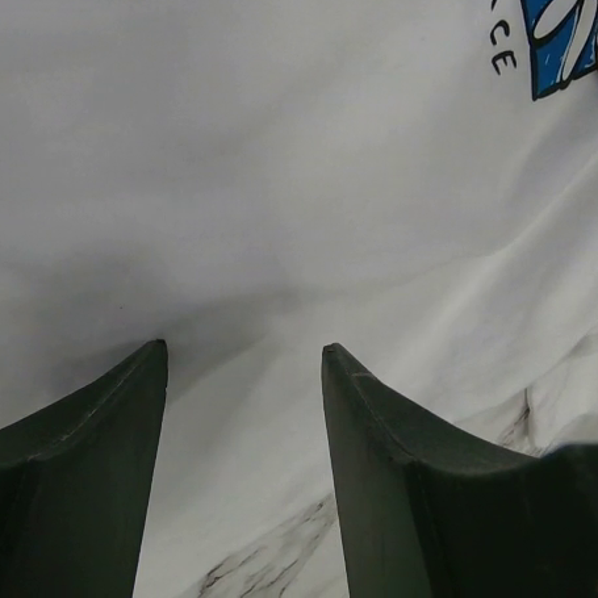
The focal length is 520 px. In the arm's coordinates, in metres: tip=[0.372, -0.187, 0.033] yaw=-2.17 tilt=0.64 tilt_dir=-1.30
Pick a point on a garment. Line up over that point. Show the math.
Garment: at (251, 167)
Where the gripper would land: (225, 333)
Error right in the image ~ 0.009 m
Error up in the image ~ 0.050 m
Image right, in the arm's axes = (cos(yaw), sin(yaw)) = (cos(-2.17), sin(-2.17)) = (-0.564, -0.826)
Image up, in the arm's axes = (-sin(yaw), cos(yaw)) = (0.826, -0.564)
Move = error right * image right + error up * image up = 0.009 * (-0.564, -0.826) + 0.050 * (0.826, -0.564) = (0.036, -0.036) m
New position = tip + move = (0.372, -0.187) + (0.036, -0.036) = (0.408, -0.223) m
Length of the move = sqrt(0.036**2 + (-0.036)**2) = 0.051 m
Lined up before moving (within 0.02 m)? 0.051 >= 0.02, so no
